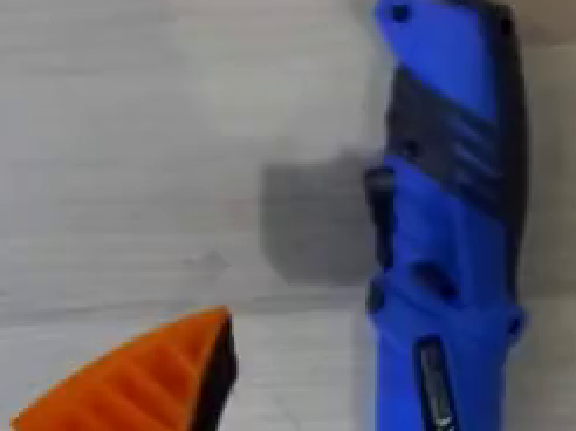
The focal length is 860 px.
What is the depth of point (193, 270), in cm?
34.6
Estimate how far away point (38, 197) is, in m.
0.336
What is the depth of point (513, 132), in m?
0.292
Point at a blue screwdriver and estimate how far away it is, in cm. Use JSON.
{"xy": [441, 310], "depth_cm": 30.3}
